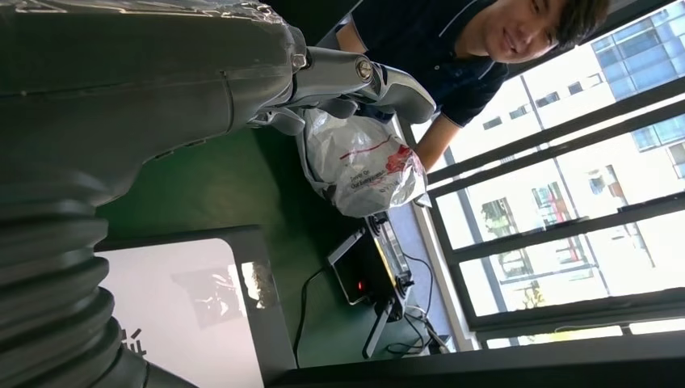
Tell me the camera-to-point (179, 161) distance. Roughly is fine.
It's about 0.4 meters away.
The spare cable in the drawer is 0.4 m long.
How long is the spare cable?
0.4 m
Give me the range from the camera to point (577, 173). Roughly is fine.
That's 2.5 meters.
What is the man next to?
The windows
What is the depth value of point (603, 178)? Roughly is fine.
It's about 2.4 meters away.
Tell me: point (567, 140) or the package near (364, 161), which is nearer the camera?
The package near (364, 161) sits closer.
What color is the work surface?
Dark green
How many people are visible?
One
